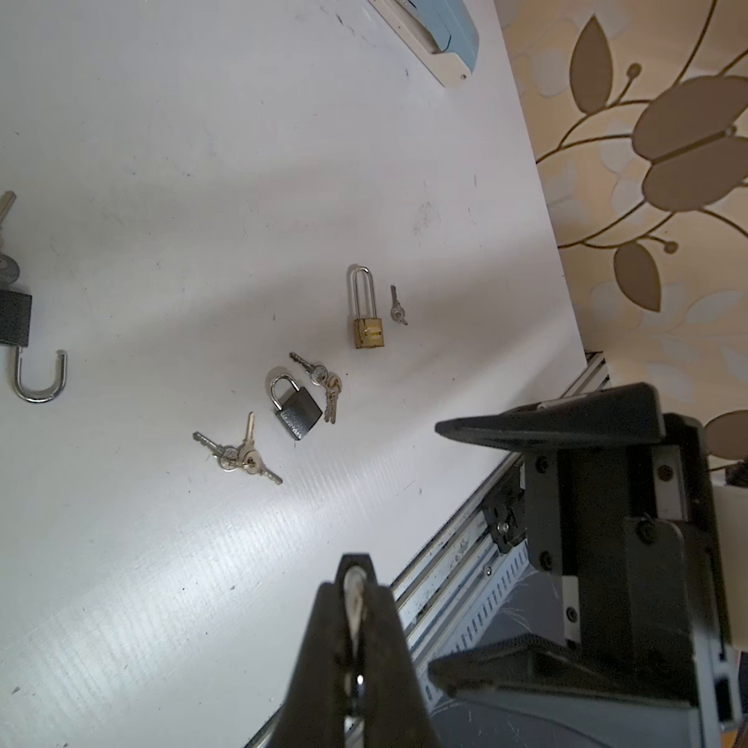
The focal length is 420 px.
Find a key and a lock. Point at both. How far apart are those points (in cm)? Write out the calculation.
Key: at (335, 380), depth ~ 37.2 cm
Lock: at (298, 411), depth ~ 33.8 cm
Offset across the image ~ 3.7 cm
Depth offset = 37.2 - 33.8 = 3.4 cm
Straight-line distance = sqrt(offset across the image**2 + depth offset**2) = sqrt(3.7**2 + 3.4**2) = 5.0 cm
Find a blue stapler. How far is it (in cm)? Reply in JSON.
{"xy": [435, 27], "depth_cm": 44.4}
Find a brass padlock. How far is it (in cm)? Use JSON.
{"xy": [368, 325], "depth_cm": 39.1}
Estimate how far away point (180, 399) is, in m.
0.293
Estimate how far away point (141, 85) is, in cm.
29.3
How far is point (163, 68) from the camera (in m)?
0.303
